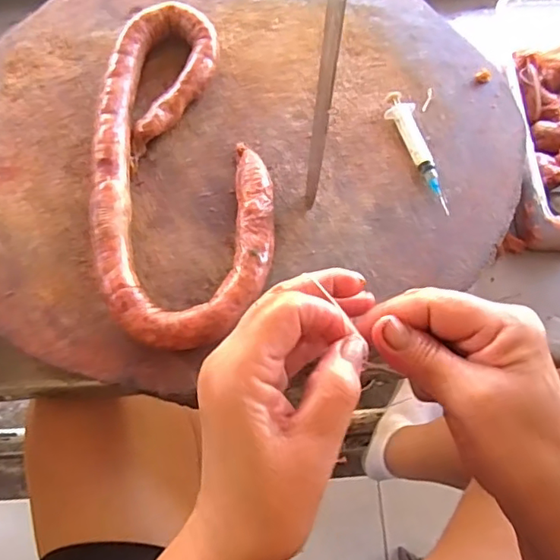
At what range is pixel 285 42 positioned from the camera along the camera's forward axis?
462 millimetres

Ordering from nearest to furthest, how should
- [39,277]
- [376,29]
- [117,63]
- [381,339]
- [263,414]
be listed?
[263,414] → [381,339] → [39,277] → [117,63] → [376,29]

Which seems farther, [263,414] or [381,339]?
[381,339]

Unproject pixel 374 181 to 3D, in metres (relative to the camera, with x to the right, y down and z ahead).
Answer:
(0.072, -0.076, 0.414)

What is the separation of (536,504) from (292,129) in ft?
1.003

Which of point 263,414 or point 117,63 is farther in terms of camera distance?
point 117,63

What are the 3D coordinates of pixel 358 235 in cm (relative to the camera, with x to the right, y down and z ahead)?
(5.8, -3.3, 39.8)

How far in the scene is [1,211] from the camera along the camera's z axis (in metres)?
0.404

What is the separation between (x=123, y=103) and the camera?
16.41 inches

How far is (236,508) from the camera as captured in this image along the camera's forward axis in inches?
9.14

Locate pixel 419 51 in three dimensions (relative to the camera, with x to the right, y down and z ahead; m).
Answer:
(0.121, -0.199, 0.463)

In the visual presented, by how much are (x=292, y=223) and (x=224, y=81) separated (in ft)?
0.482

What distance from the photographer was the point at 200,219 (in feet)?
1.327

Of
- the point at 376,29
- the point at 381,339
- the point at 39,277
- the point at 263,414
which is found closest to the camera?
the point at 263,414

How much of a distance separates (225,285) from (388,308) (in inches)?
5.26

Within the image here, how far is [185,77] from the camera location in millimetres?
426

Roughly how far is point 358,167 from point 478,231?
10.3 centimetres

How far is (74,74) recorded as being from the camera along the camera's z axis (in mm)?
447

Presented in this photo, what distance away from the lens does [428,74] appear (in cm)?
44.7

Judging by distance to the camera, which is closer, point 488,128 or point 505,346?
point 505,346

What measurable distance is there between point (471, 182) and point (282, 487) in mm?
298

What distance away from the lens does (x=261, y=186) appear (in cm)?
39.9

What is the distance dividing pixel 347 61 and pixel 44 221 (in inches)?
10.70
